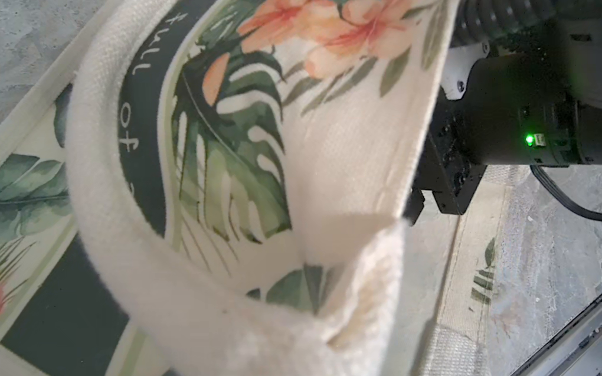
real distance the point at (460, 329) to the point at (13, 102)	422mm
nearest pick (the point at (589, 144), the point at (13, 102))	the point at (589, 144)
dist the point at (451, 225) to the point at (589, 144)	245mm
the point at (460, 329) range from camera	358mm
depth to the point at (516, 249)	408mm
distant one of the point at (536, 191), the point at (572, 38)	the point at (536, 191)
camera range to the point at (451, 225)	394mm
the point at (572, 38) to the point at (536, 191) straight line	381mm
